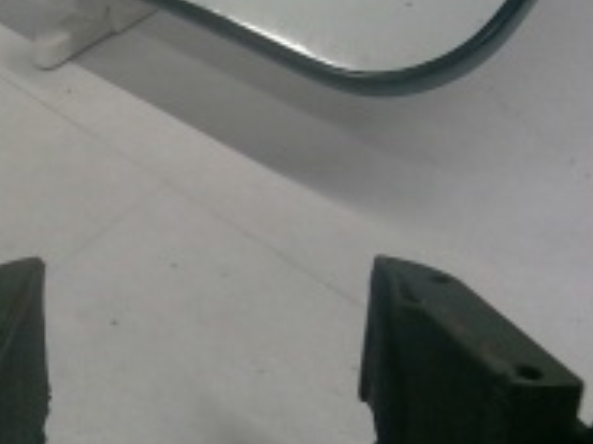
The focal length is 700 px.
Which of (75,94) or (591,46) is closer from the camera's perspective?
(75,94)

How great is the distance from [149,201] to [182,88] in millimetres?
45

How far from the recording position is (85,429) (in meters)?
0.132

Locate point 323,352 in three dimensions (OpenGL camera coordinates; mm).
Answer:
(5, -28, -152)

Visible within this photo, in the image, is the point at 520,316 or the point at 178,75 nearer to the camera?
the point at 520,316

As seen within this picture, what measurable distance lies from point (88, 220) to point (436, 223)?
85 millimetres

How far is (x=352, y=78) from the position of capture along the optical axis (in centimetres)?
16.6

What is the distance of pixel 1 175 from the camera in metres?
0.175

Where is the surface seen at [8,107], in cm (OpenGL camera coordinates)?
(-8.3, 3.4, -19.3)

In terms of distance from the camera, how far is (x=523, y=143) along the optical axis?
0.203m

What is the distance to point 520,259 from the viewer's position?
0.576ft

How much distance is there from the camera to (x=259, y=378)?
14.5 centimetres

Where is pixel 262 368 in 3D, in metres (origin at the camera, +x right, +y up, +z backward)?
(-0.007, -0.031, -0.147)

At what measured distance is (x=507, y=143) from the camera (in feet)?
0.664

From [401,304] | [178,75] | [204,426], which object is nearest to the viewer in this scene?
[401,304]

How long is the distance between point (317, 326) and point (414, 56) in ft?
0.204

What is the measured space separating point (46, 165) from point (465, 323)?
0.129 m

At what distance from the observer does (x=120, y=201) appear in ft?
0.571

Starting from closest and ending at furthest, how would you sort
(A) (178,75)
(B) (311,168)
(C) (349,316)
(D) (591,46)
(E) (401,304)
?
1. (E) (401,304)
2. (C) (349,316)
3. (B) (311,168)
4. (A) (178,75)
5. (D) (591,46)

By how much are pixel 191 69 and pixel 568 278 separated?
115 mm

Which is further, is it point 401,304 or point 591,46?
point 591,46

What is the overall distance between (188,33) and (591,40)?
0.121 m

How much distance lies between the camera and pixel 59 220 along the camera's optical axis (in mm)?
168
